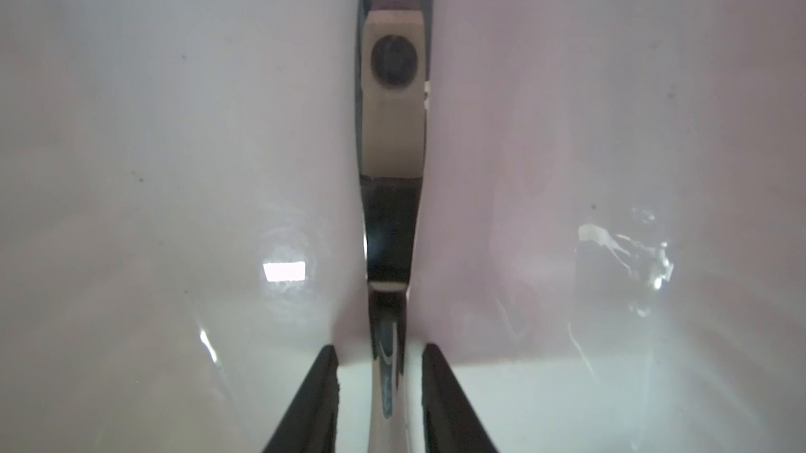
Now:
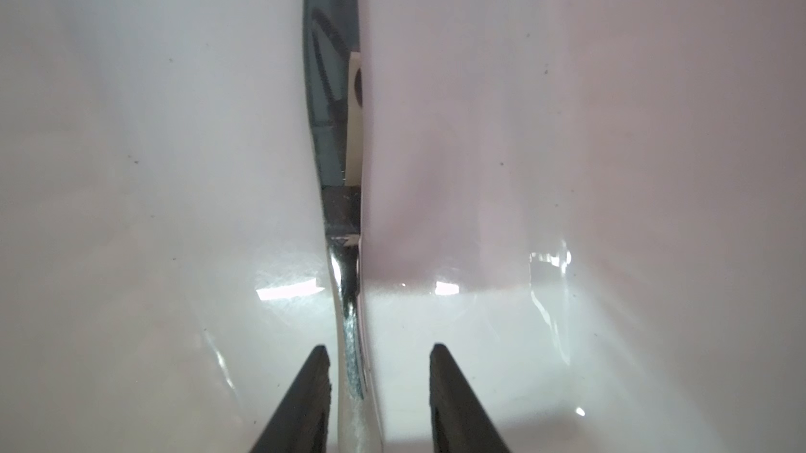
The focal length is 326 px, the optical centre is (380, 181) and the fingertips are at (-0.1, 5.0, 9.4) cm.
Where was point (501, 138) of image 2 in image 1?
[592, 176]
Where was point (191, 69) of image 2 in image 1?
[207, 73]
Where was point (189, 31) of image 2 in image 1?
[206, 25]
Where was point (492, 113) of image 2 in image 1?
[584, 145]
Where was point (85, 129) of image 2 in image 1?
[75, 137]
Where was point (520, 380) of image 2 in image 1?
[575, 443]
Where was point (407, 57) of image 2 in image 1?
[482, 70]
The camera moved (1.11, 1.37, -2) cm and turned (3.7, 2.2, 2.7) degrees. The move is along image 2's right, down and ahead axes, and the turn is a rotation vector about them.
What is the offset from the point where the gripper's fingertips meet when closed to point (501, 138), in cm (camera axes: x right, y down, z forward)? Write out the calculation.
Match in image 1: (592, 176)
Lens distortion: small
With the camera's turn undone = (592, 176) rotated by (-3.7, -2.2, -2.7) degrees = (575, 187)
Disparity in x = 575 − 501 = 74 px
Pixels from centre = 575 − 380 = 195 px
Depth = (focal length × move right − pixels from centre × move ahead) ÷ disparity = (326 × 1.11 − 195 × (-2)) ÷ 74 = (361.86 − (-390)) ÷ 74 = 751.86 ÷ 74 = 10.2 cm
Right of the camera = (x − centre x) × depth ÷ focal length = (501 − 380) × 10.2 ÷ 326 = 3.8 cm
Down from the camera = (y − centre y) × depth ÷ focal length = (138 − 181) × 10.2 ÷ 326 = -1.3 cm
From the fingertips = (right, down, depth) − fingertips = (3.8, -1.3, 10.2) − (-0.1, 5.0, 9.4) = (3.9, -6.3, 0.8) cm
Between the fingers? no
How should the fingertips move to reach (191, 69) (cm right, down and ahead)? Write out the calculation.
Match in image 1: (207, 73)
Lens distortion: small
With the camera's turn undone = (207, 73) rotated by (-3.7, -2.2, -2.7) degrees = (190, 102)
Disparity in y = 102 − 69 = 33 px
Pixels from centre = 102 − 181 = -79 px
Depth = (focal length × move down − pixels from centre × move ahead) ÷ disparity = (326 × 1.37 − (-79) × (-2)) ÷ 33 = (446.62 − 158) ÷ 33 = 288.62 ÷ 33 = 8.7 cm
Right of the camera ≈ -5.1 cm
Down from the camera ≈ -2.8 cm
From the fingertips = (right, down, depth) − fingertips = (-5.1, -2.8, 8.7) − (-0.1, 5.0, 9.4) = (-5.0, -7.8, -0.7) cm
Between the fingers? no
